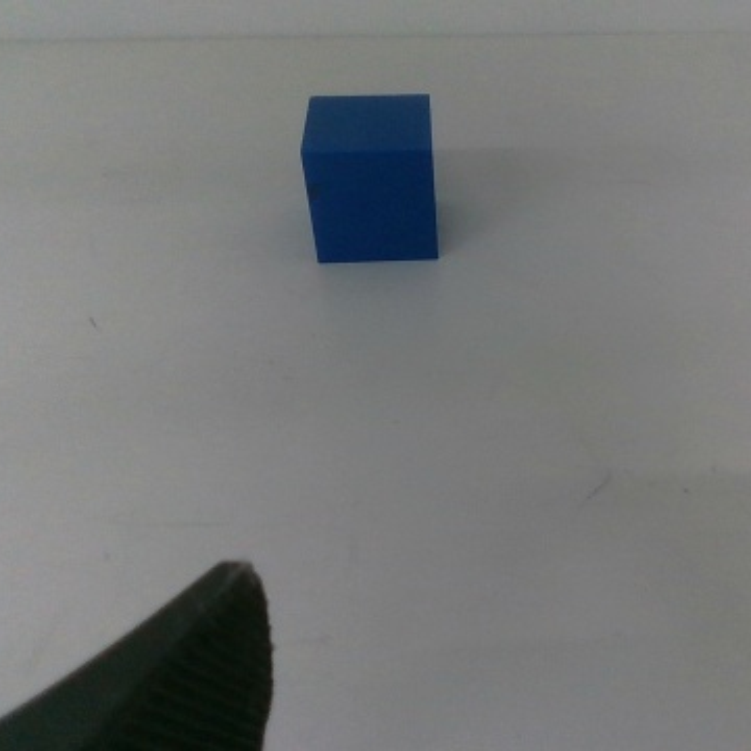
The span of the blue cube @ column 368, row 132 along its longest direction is 0.07 metres.
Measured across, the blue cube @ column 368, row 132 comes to 0.05 metres.
